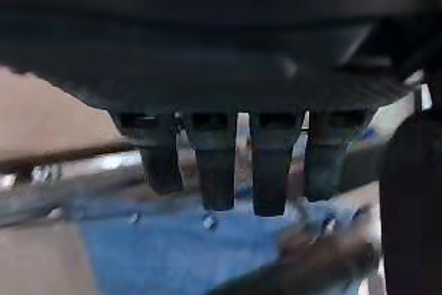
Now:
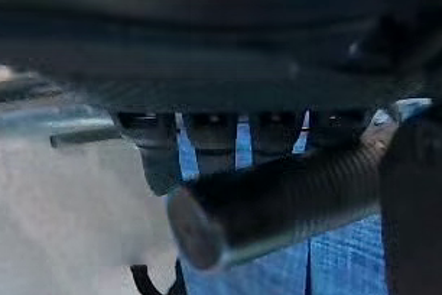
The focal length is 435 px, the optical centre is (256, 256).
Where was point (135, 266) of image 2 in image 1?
out of view
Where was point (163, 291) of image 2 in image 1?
out of view
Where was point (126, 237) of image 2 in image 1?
out of view
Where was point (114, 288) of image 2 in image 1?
out of view
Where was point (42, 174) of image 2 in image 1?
out of view
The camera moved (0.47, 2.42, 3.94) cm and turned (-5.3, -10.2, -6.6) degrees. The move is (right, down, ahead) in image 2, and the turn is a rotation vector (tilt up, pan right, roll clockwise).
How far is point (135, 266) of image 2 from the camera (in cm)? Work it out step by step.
In image 1: out of view, so can't triangulate
Depth: about 85.1 cm
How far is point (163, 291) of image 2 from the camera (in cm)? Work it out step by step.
In image 1: out of view, so can't triangulate
Depth: about 89.5 cm
